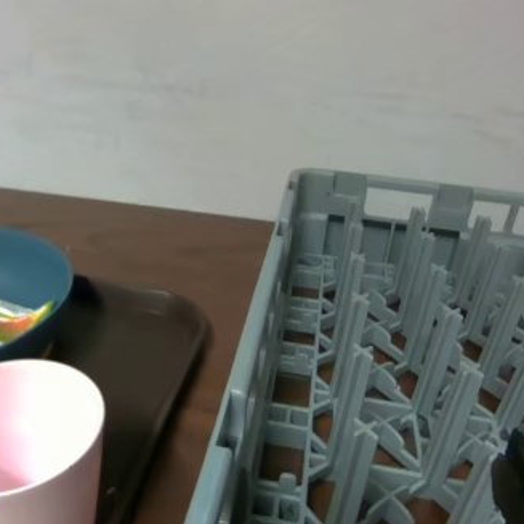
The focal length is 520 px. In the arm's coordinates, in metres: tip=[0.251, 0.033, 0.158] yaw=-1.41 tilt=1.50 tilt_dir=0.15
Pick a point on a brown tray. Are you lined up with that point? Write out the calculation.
Brown tray: at (132, 335)
Going straight down, the gripper lands: below the image
Offset right in the image: about -0.076 m
Offset up in the image: about 0.276 m
Image right, in the arm's axes = (cos(yaw), sin(yaw)) = (cos(-1.41), sin(-1.41)) = (0.160, -0.987)
Image up, in the arm's axes = (-sin(yaw), cos(yaw)) = (0.987, 0.160)
Move = offset right * image right + offset up * image up = -0.076 * (0.160, -0.987) + 0.276 * (0.987, 0.160) = (0.260, 0.119) m
New position = tip + move = (0.251, 0.033) + (0.260, 0.119) = (0.511, 0.152) m
Length of the move = sqrt(0.260^2 + 0.119^2) = 0.286 m
Lined up (within 0.02 m)? 0.286 >= 0.02, so no
